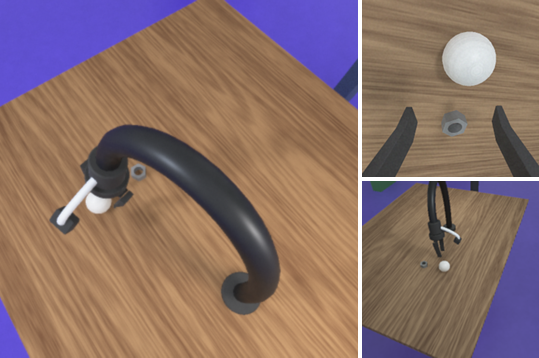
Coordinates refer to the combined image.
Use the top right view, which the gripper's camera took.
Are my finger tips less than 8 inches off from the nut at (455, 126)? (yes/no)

yes

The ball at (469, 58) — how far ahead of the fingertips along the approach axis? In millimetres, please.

approximately 46 millimetres

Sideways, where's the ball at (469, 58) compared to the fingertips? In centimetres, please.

1.4 centimetres right

